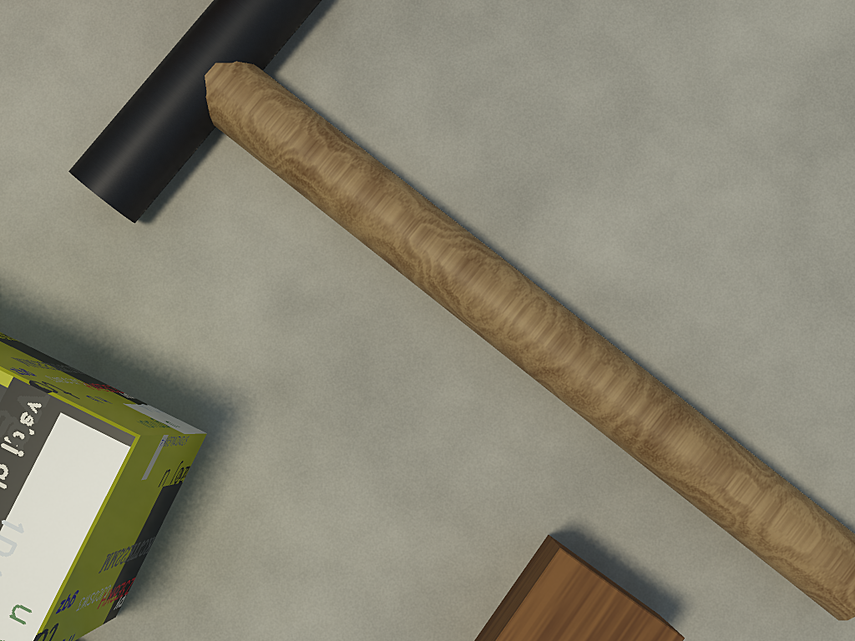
Input: Depth estimate for the spot at pixel (184, 473), please. Answer in a sentence.
Output: Along the camera's viewing axis, the spot at pixel (184, 473) is 336 mm out.
Input: Please tell me the depth of the spot at pixel (525, 322) as seen from the camera. Answer in a sentence.
Output: The spot at pixel (525, 322) lies at roughly 317 mm from the camera.
Input: how far away is the spot at pixel (184, 473) from the spot at pixel (610, 613)
Answer in a sentence.
Output: The direct distance between the spot at pixel (610, 613) and the spot at pixel (184, 473) works out to 145 mm.
Input: I'd like the distance from the camera to the spot at pixel (114, 577). Answer in a sentence.
Output: The estimated depth of the spot at pixel (114, 577) from the camera is 309 mm.
Input: I need to know which of the spot at pixel (74, 451) and the spot at pixel (754, 524) is farther from the camera. Answer in a sentence.
Output: Given the spot at pixel (74, 451) and the spot at pixel (754, 524), the farther one from the lens is the spot at pixel (754, 524).
Input: Compute the depth of the spot at pixel (610, 613) in camera coordinates. Answer in a sentence.
Output: The spot at pixel (610, 613) appears at a camera distance of 296 mm.
Input: camera to the spot at pixel (801, 113) distance pls
Answer in a sentence.
Output: Along the camera's viewing axis, the spot at pixel (801, 113) is 348 mm out.
